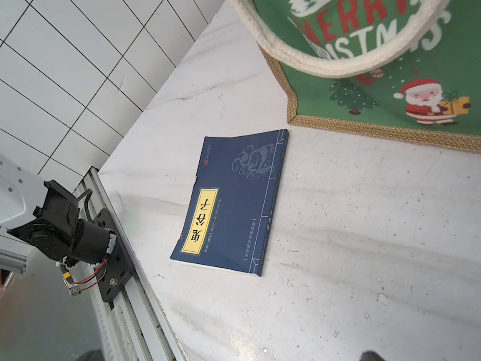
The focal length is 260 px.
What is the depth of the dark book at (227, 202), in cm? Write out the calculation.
Physical size ≈ 17.9 cm
Edge pixels: (215, 267), (241, 136)
Apparent size = sqrt((241 - 215)^2 + (267 - 136)^2) = 134 px
Distance from the camera = focal length * physical size / apparent size = 260 * 17.9 / 134 = 34.7 cm
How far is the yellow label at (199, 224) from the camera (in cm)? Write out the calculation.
Physical size ≈ 8.9 cm
Edge pixels: (190, 253), (211, 189)
Apparent size = sqrt((211 - 190)^2 + (253 - 189)^2) = 67 px
Distance from the camera = focal length * physical size / apparent size = 260 * 8.9 / 67 = 34.5 cm
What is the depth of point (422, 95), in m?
0.216
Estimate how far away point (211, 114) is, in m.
0.471
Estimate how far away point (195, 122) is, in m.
0.493
